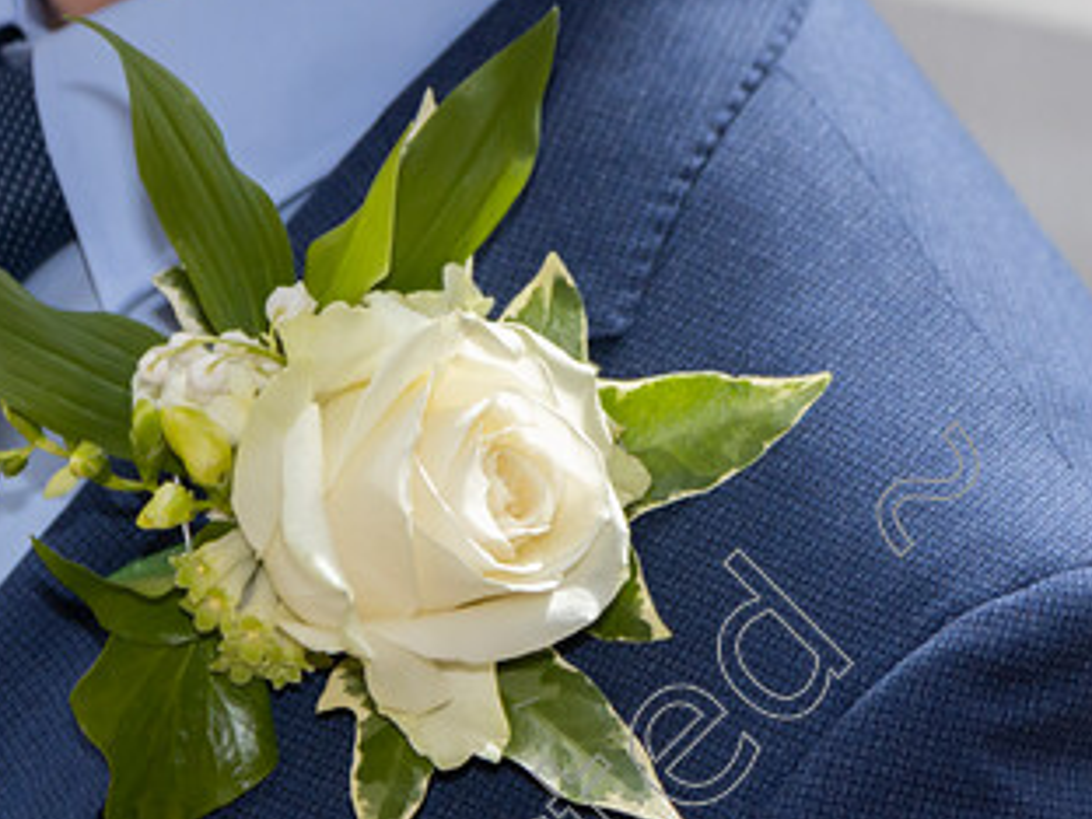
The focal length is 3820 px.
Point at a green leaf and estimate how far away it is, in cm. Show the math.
Pixel: (204, 197)
Opposite edges: (96, 22), (267, 327)
Apparent size = sqrt((267 - 96)^2 + (327 - 22)^2) = 350 px
Actual size: about 5.4 cm
Distance = focal length * actual size / apparent size = 3820 * 5.4 / 350 = 58.9 cm
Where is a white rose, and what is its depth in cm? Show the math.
Pixel: (432, 502)
Opposite edges: (379, 295), (495, 757)
Apparent size = sqrt((495 - 379)^2 + (757 - 295)^2) = 476 px
Actual size: about 7.0 cm
Distance = focal length * actual size / apparent size = 3820 * 7.0 / 476 = 56.2 cm
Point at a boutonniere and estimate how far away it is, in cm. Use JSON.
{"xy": [348, 467], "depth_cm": 55.8}
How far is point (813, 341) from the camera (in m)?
0.602
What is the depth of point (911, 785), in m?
0.571
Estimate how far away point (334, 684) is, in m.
0.585
